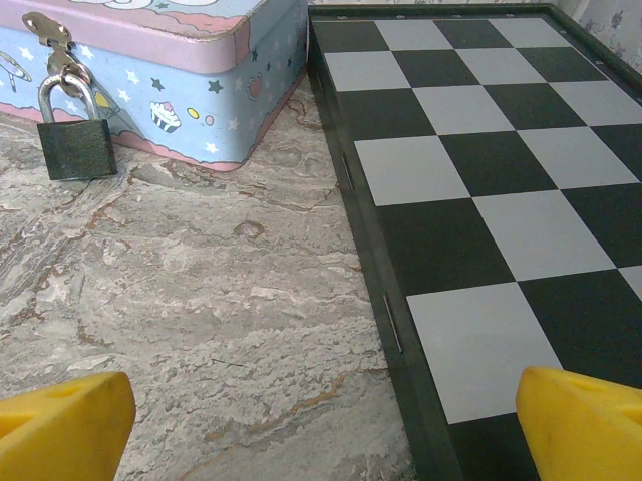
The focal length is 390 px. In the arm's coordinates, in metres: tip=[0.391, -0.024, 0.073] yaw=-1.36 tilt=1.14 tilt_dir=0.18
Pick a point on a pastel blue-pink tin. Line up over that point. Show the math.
Pastel blue-pink tin: at (172, 70)
Where the gripper would land: (318, 445)
Gap right in the image ~ -0.067 m
Gap up in the image ~ 0.137 m
Image right, in the arm's axes = (cos(yaw), sin(yaw)) = (cos(-1.36), sin(-1.36)) = (0.209, -0.978)
Image up, in the arm's axes = (-sin(yaw), cos(yaw)) = (0.978, 0.209)
Move = gap right * image right + gap up * image up = -0.067 * (0.209, -0.978) + 0.137 * (0.978, 0.209) = (0.120, 0.094) m
Goal = tip + move = (0.391, -0.024) + (0.120, 0.094) = (0.511, 0.070) m
Distance to move = sqrt(0.120**2 + 0.094**2) = 0.152 m
Lined up to begin with (within 0.02 m)? 0.152 >= 0.02, so no
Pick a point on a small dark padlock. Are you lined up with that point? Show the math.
Small dark padlock: at (75, 145)
Where the gripper would land: (318, 445)
Gap right in the image ~ -0.122 m
Gap up in the image ~ 0.131 m
Image right, in the arm's axes = (cos(yaw), sin(yaw)) = (cos(-1.36), sin(-1.36)) = (0.209, -0.978)
Image up, in the arm's axes = (-sin(yaw), cos(yaw)) = (0.978, 0.209)
Move = gap right * image right + gap up * image up = -0.122 * (0.209, -0.978) + 0.131 * (0.978, 0.209) = (0.103, 0.147) m
Goal = tip + move = (0.391, -0.024) + (0.103, 0.147) = (0.494, 0.123) m
Distance to move = sqrt(0.103**2 + 0.147**2) = 0.179 m
Lined up (within 0.02 m)? 0.179 >= 0.02, so no
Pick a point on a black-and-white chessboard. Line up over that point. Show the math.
Black-and-white chessboard: at (482, 150)
Where the gripper would land: (318, 445)
Gap right in the image ~ 0.073 m
Gap up in the image ~ 0.110 m
Image right, in the arm's axes = (cos(yaw), sin(yaw)) = (cos(-1.36), sin(-1.36)) = (0.209, -0.978)
Image up, in the arm's axes = (-sin(yaw), cos(yaw)) = (0.978, 0.209)
Move = gap right * image right + gap up * image up = 0.073 * (0.209, -0.978) + 0.110 * (0.978, 0.209) = (0.123, -0.048) m
Goal = tip + move = (0.391, -0.024) + (0.123, -0.048) = (0.514, -0.072) m
Distance to move = sqrt(0.123**2 + (-0.048)**2) = 0.132 m
Lined up to begin with (within 0.02 m)? 0.132 >= 0.02, so no
